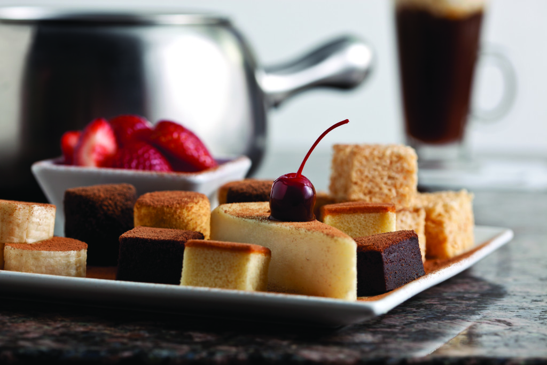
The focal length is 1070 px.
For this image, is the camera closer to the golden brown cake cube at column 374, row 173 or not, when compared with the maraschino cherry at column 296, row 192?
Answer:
No.
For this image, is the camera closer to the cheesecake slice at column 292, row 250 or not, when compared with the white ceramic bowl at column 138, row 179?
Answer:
Yes.
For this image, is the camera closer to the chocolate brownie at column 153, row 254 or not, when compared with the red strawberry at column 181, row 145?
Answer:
Yes.
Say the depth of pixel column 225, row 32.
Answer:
27.3 inches.
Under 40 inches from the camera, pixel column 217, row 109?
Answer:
Yes.
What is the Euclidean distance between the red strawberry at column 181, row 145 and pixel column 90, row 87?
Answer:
3.3 inches.
